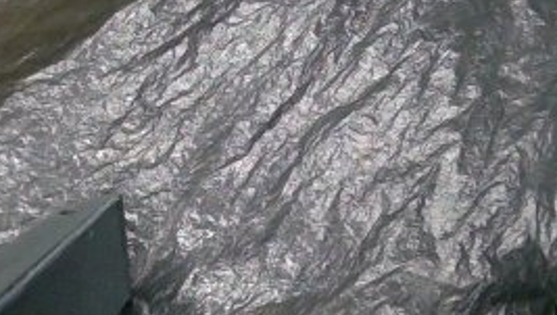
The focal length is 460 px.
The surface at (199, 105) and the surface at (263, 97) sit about 0.02 m from each other.
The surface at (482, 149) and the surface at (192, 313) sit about 0.09 m from each other.
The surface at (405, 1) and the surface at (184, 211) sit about 0.10 m from each other.
